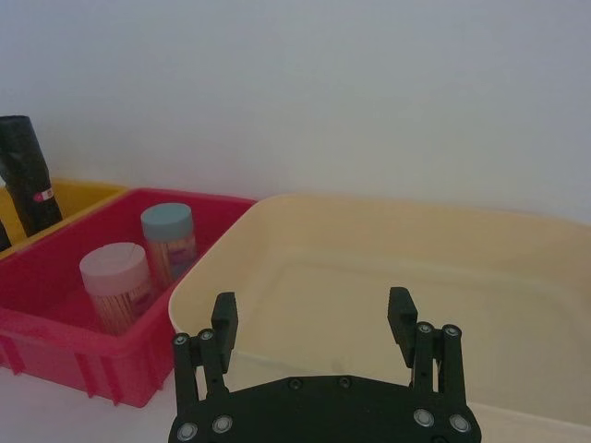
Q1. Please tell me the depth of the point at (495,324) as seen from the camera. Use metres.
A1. 0.335 m.

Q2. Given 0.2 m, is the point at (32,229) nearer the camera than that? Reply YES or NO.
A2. NO.

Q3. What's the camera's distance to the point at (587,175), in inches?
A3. 14.0 in.

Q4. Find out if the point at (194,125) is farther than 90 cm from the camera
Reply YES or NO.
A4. NO.

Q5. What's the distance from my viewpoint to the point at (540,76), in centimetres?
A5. 32.7 cm.

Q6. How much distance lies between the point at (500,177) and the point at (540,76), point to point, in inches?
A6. 3.9 in.

